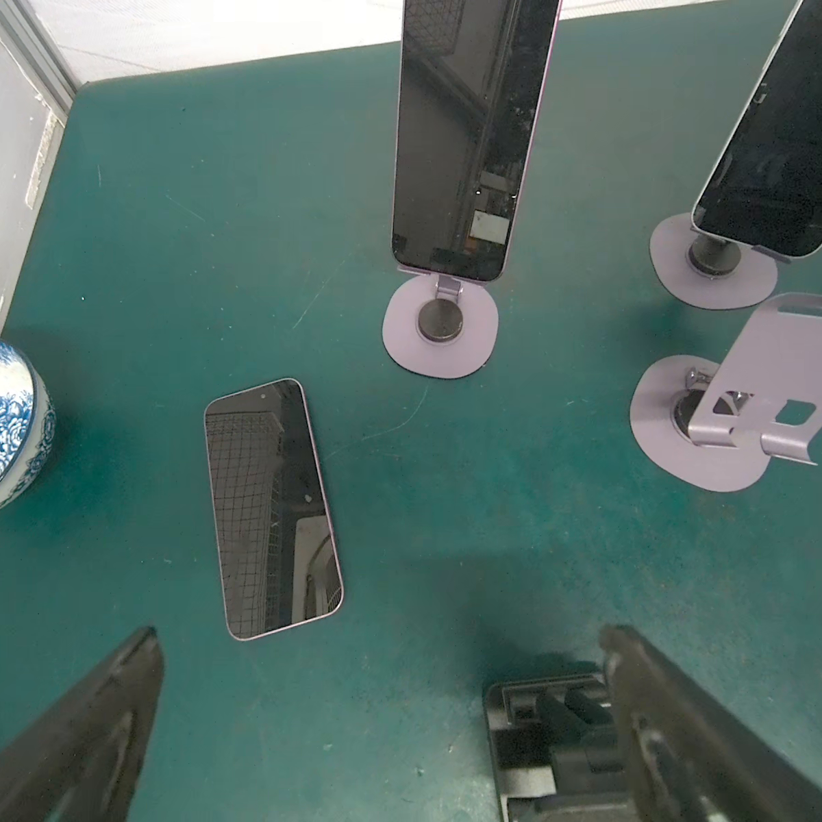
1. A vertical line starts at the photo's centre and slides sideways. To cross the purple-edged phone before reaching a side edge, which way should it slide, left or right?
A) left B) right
A
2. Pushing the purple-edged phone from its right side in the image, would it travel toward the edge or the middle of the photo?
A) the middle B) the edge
B
